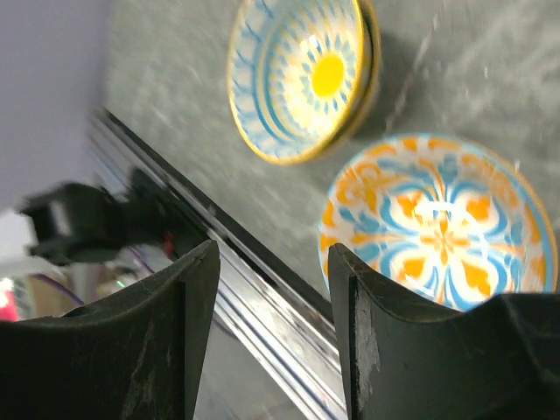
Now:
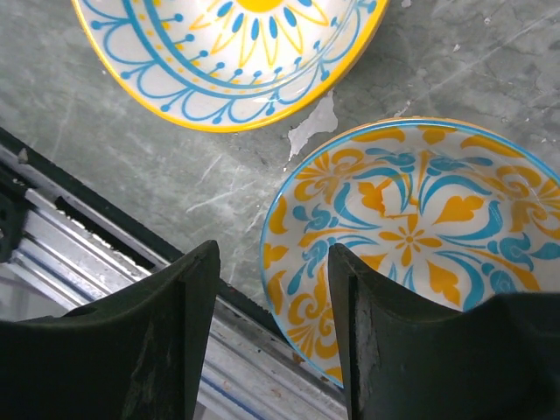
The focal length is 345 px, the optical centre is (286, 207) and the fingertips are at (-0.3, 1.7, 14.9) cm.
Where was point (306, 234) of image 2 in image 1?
[357, 234]
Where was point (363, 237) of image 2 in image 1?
[408, 241]
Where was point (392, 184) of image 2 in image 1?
[422, 195]
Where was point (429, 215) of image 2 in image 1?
[455, 218]
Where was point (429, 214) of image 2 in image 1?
[455, 217]
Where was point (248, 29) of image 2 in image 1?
[322, 109]
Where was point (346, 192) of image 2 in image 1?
[388, 204]
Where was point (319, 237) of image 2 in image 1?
[371, 240]
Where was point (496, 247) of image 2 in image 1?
[509, 239]
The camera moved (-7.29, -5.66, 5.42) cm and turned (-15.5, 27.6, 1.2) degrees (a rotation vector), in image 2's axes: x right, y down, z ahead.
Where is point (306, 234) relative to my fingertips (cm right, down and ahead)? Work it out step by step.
Match in image 1: (357, 234)
Lens distortion: small
Without the rotation = (357, 234) rotated by (15.5, -27.6, -1.2) degrees = (185, 138)
Shift in x = 185 − 306 = -121 px
Pixels from centre = 185 − 286 = -101 px
Depth = (focal length × move right − pixels from centre × move ahead) / shift = (345 × (-7.29) − (-101) × 5.42) / (-121) = (-2515.05 − (-547.42)) / (-121) = -1967.63 / (-121) = 16.3 cm
Right of the camera = (x − centre x) × depth / focal length = (306 − 286) × 16.3 / 345 = 0.9 cm
Down from the camera = (y − centre y) × depth / focal length = (234 − 207) × 16.3 / 345 = 1.3 cm
From the fingertips = (right, down, depth) − fingertips = (0.9, 1.3, 16.3) − (-0.3, 1.7, 14.9) = (1.2, -0.4, 1.4) cm
If I closed now, would that point be between the fingertips? maybe
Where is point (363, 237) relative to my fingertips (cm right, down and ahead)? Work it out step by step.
Match in image 1: (408, 241)
Lens distortion: small
Without the rotation = (408, 241) rotated by (15.5, -27.6, -1.2) degrees = (236, 145)
Shift in x = 236 − 363 = -127 px
Pixels from centre = 236 − 286 = -50 px
Depth = (focal length × move right − pixels from centre × move ahead) / shift = (345 × (-7.29) − (-50) × 5.42) / (-127) = (-2515.05 − (-271)) / (-127) = -2244.05 / (-127) = 17.7 cm
Right of the camera = (x − centre x) × depth / focal length = (363 − 286) × 17.7 / 345 = 4.0 cm
Down from the camera = (y − centre y) × depth / focal length = (237 − 207) × 17.7 / 345 = 1.5 cm
From the fingertips = (right, down, depth) − fingertips = (4.0, 1.5, 17.7) − (-0.3, 1.7, 14.9) = (4.3, -0.2, 2.8) cm
If I closed now, would that point be between the fingertips? no
